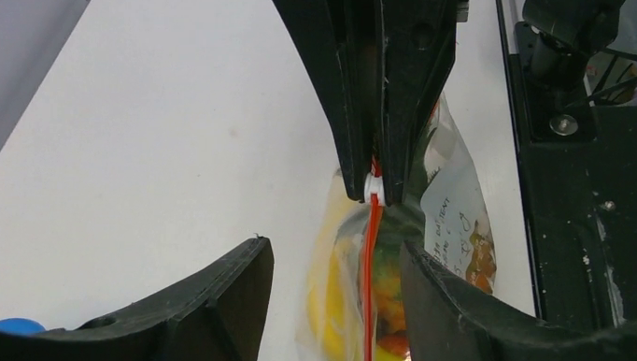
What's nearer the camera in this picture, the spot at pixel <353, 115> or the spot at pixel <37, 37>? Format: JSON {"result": "spot at pixel <353, 115>"}
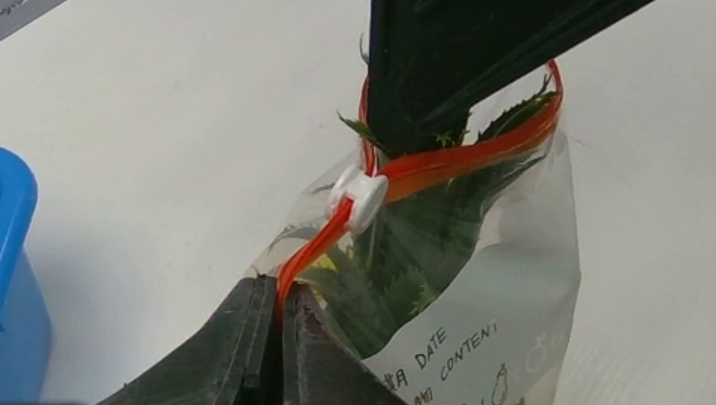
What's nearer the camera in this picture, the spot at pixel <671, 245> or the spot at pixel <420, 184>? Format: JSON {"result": "spot at pixel <420, 184>"}
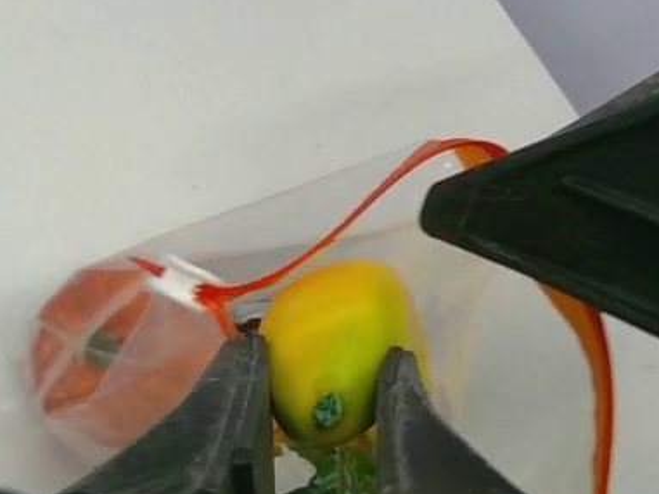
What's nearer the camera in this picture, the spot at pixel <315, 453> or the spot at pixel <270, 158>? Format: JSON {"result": "spot at pixel <315, 453>"}
